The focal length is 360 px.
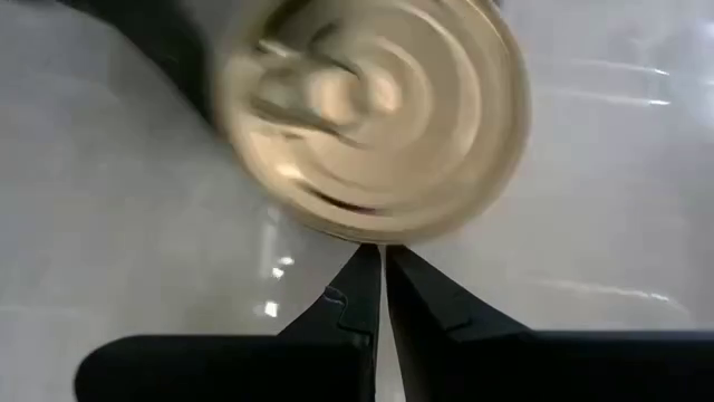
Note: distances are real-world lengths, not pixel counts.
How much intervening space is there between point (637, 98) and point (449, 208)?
0.130 meters

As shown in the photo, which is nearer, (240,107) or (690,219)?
(240,107)

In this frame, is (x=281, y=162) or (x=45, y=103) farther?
(x=45, y=103)

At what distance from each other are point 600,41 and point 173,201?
0.213 m

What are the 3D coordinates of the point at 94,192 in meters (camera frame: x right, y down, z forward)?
(-0.103, -0.003, 0.139)

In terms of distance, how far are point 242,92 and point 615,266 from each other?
0.535 ft

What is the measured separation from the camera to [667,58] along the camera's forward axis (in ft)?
0.587

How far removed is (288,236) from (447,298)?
90 millimetres

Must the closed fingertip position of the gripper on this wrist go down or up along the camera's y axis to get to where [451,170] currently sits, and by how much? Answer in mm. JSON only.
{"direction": "up", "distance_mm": 28}

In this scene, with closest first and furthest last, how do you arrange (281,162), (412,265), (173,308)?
1. (412,265)
2. (281,162)
3. (173,308)

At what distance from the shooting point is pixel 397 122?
11.6 centimetres

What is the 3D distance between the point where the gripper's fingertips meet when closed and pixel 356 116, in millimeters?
47

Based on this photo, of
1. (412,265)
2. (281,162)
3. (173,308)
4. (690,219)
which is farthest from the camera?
(690,219)

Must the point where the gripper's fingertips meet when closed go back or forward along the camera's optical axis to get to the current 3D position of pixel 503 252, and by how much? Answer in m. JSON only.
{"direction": "forward", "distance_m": 0.040}

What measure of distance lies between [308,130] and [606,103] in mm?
146

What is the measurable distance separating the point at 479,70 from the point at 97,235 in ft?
0.500

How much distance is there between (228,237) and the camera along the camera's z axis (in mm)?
145

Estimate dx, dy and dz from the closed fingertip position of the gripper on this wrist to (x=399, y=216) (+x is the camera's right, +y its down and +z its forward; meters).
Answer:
(0.002, -0.014, 0.005)

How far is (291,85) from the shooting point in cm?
11.5

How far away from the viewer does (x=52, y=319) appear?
129 mm

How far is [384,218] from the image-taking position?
11.3cm

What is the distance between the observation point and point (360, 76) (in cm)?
11.6

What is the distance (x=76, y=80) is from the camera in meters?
0.146

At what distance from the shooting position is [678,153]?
16.8 cm

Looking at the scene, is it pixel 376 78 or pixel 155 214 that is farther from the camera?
pixel 155 214

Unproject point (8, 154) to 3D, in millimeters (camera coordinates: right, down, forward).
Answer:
(-135, -18, 138)

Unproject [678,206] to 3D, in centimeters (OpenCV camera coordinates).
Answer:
(14.5, 0.2, 16.2)
